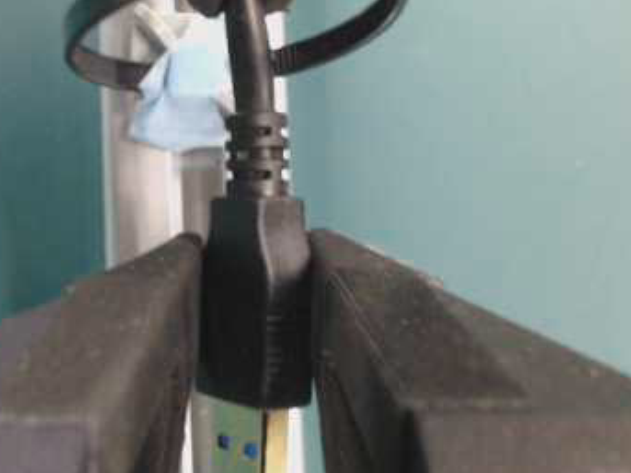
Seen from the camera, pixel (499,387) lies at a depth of 3.4 in.
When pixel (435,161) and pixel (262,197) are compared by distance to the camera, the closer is pixel (262,197).
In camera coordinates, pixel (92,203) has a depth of 8.2 in.
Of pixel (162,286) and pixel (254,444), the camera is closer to pixel (162,286).
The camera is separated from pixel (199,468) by 7.2 in.
